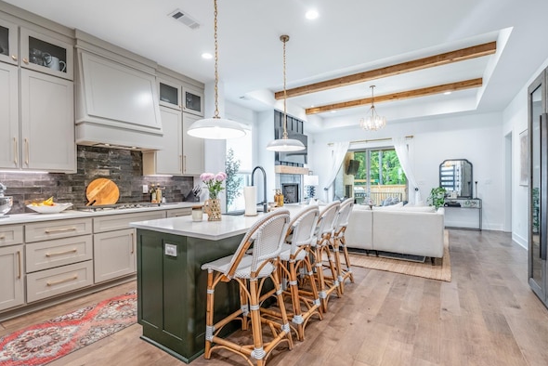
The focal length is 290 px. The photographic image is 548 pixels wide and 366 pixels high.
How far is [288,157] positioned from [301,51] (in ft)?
11.5

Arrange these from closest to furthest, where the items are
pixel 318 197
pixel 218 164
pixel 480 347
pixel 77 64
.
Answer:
pixel 480 347, pixel 77 64, pixel 218 164, pixel 318 197

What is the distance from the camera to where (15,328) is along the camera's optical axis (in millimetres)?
2370

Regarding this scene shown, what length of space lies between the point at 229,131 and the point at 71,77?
2.03 m

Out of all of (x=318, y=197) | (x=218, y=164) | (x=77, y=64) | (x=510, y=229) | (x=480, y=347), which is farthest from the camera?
(x=318, y=197)

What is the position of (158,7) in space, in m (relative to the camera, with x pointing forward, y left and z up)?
(2.77, 1.11, 1.68)

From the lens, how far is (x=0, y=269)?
243cm

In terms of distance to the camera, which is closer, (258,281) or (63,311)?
(258,281)

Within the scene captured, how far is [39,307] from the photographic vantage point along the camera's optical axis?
2.70m

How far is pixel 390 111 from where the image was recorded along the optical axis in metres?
7.47

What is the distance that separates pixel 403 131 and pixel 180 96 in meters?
6.00

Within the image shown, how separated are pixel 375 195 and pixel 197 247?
7.24 meters

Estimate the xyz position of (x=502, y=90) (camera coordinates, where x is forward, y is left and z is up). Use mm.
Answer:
(5054, -4006, 1621)

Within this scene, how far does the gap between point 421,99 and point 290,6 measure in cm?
531

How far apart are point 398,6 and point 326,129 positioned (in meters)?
5.86

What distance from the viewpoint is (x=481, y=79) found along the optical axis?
17.7ft

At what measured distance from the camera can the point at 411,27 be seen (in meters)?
3.11

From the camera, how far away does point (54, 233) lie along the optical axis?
2.75 m

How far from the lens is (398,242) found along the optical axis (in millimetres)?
4261

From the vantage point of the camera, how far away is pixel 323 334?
2221 millimetres

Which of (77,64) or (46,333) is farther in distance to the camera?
(77,64)

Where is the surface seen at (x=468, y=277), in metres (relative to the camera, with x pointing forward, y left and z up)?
(3.51, -2.40, -1.16)

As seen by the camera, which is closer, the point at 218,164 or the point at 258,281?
the point at 258,281
